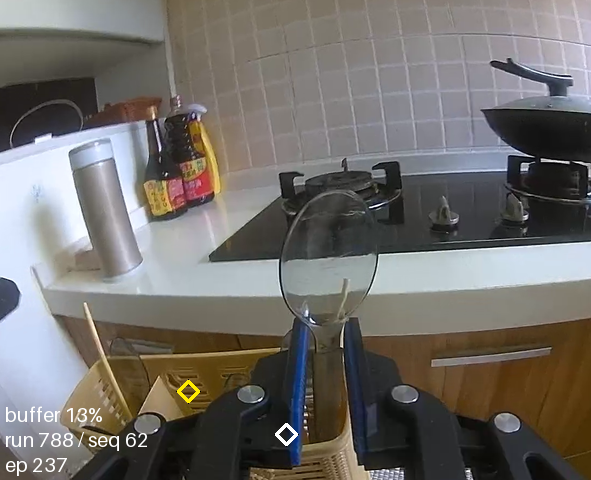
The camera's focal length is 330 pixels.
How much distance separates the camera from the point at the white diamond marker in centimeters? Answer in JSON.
{"result_cm": 6.7}

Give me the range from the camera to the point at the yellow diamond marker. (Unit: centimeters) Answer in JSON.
{"result_cm": 21.3}

